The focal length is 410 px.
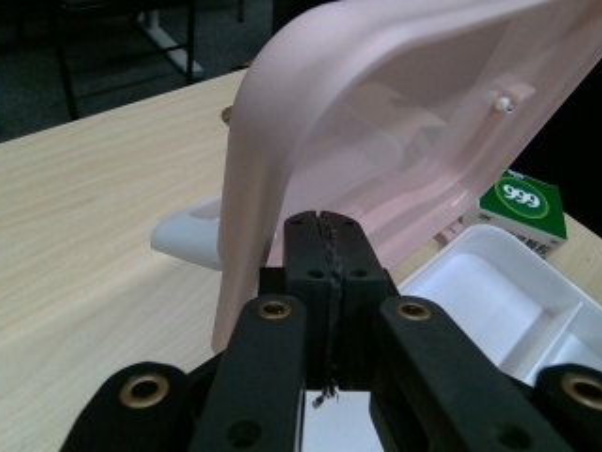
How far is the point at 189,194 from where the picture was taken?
0.41 meters

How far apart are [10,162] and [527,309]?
1.530ft

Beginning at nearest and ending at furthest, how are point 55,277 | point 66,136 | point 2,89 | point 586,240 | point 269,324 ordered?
point 269,324 → point 55,277 → point 66,136 → point 586,240 → point 2,89

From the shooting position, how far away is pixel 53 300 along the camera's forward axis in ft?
1.03

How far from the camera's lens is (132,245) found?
361 millimetres

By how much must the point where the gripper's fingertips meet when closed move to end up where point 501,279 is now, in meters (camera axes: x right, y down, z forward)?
(0.134, 0.030, 0.175)

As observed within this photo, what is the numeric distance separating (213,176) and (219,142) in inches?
2.18

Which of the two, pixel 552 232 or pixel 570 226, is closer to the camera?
pixel 552 232

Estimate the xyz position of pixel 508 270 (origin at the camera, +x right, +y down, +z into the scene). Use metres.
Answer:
(0.143, 0.031, 0.287)

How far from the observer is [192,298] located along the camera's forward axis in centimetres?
34.2

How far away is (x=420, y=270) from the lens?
0.852 ft

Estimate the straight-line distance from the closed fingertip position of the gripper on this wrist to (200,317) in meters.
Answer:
0.25

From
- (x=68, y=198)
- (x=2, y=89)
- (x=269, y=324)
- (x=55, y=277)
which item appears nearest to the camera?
(x=269, y=324)

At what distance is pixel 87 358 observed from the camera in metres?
0.29

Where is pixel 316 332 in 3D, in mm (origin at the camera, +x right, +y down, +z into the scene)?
(3, 22, 83)

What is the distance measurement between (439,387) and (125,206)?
0.38 metres

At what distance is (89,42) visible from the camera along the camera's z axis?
62.93 inches

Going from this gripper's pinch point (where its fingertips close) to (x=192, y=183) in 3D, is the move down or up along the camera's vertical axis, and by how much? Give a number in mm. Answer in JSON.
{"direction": "up", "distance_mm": 52}

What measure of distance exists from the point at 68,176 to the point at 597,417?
1.441ft

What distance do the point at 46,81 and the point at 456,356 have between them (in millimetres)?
1714

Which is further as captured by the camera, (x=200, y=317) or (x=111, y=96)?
(x=111, y=96)

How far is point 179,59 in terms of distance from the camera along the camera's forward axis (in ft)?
5.40

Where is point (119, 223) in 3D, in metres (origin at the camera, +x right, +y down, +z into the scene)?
(-0.169, -0.003, 0.373)

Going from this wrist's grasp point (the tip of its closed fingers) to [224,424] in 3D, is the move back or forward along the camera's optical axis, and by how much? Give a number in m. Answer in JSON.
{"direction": "back", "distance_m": 0.066}

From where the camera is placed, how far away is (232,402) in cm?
5.2

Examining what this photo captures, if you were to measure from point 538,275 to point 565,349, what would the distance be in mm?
48

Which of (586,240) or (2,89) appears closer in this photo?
(586,240)
